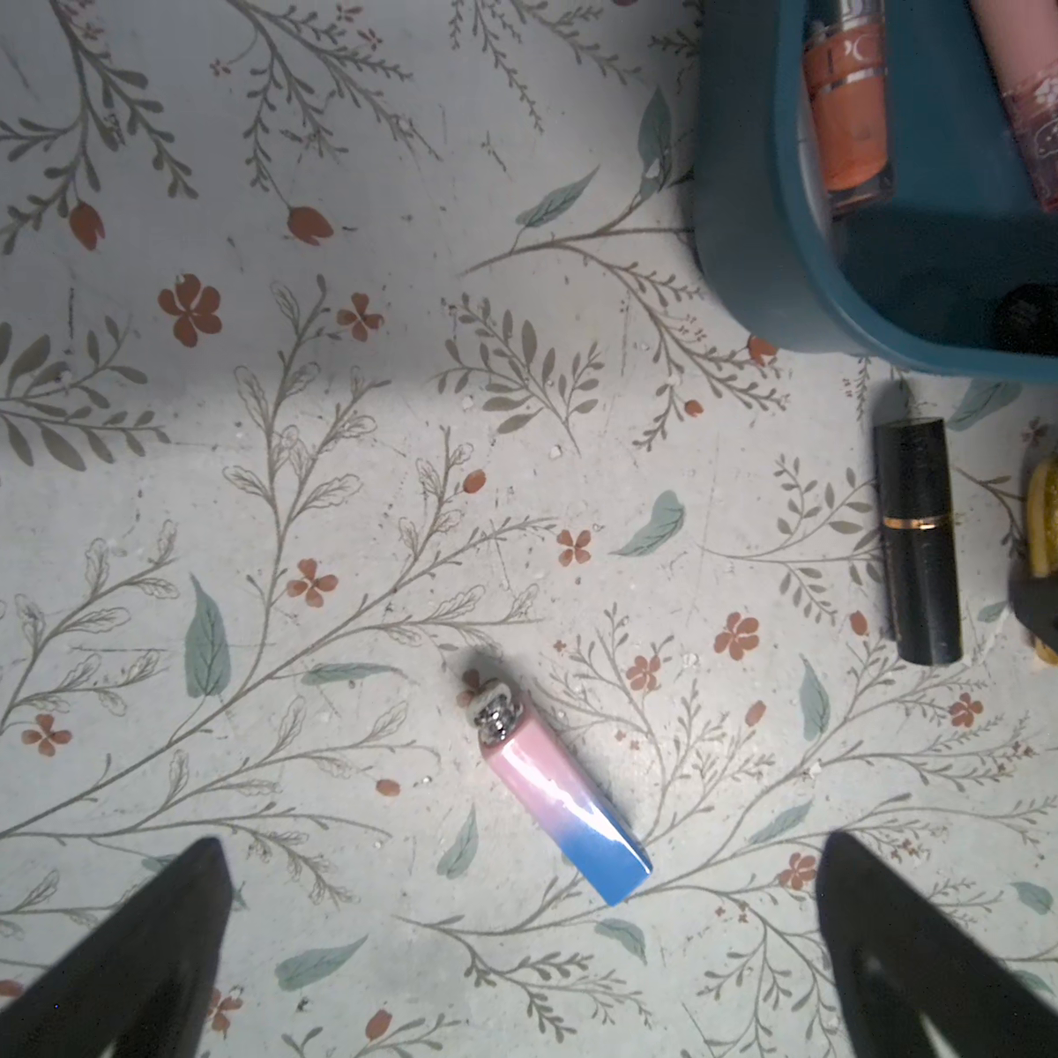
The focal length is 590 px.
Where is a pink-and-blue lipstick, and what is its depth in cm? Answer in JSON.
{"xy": [527, 755], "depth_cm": 18.1}
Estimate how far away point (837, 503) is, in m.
0.208
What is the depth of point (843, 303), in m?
0.126
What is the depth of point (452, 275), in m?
0.176
